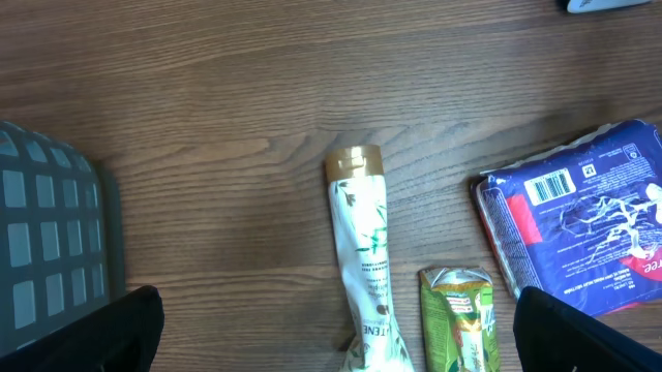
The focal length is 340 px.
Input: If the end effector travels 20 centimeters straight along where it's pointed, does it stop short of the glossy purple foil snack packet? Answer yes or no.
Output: No
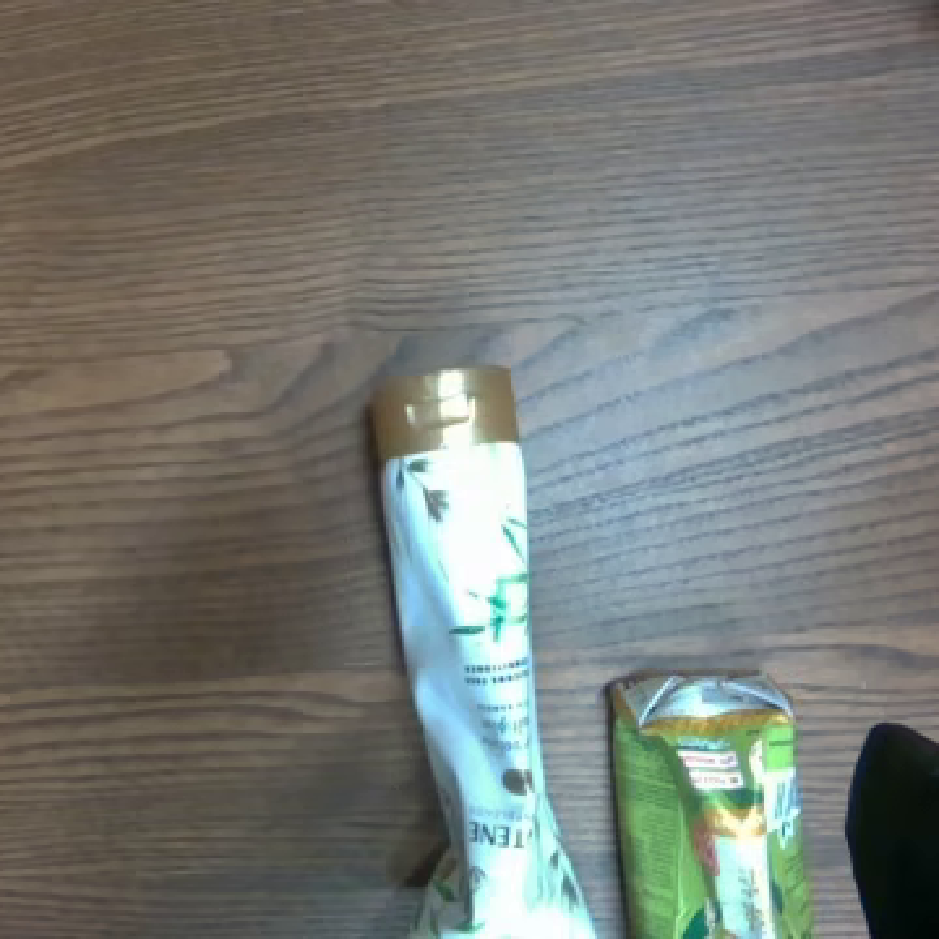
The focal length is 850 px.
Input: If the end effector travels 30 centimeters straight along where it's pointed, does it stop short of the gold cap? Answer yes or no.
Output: No
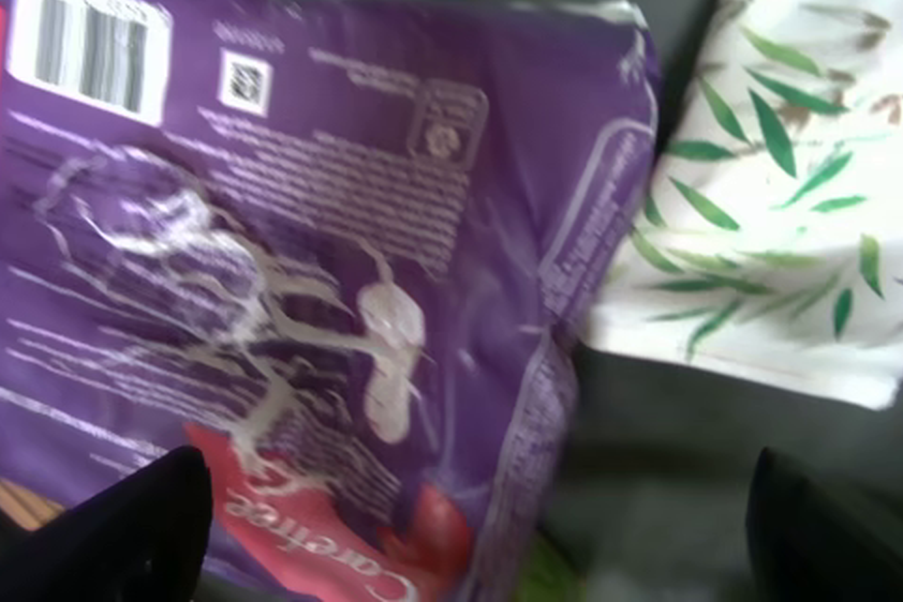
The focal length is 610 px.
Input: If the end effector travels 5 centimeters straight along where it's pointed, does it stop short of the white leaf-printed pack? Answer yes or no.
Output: No
